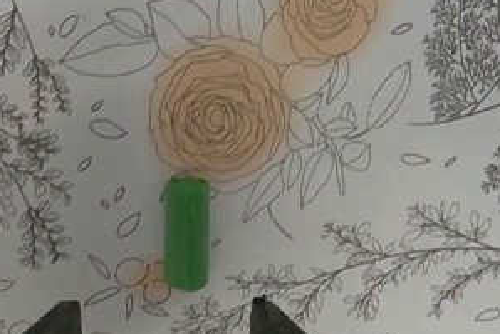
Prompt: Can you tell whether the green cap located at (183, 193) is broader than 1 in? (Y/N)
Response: N.

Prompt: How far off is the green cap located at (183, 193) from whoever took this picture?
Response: 18 cm.

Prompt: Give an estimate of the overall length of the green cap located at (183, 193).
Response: 3 cm.

